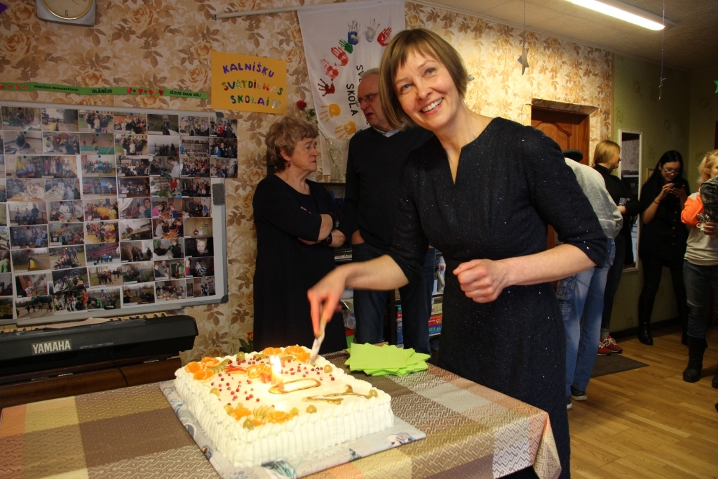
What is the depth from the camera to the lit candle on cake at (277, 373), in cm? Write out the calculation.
Edge pixels: (276, 355), (280, 392)
True size across the view ≈ 7.8 cm
Size in pixels = √((280 − 276)² + (392 − 355)²) = 37 px
Focal length ≈ 530 px
Depth = focal length × true size / size in pixels = 530 × 7.8 / 37 = 111.7 cm
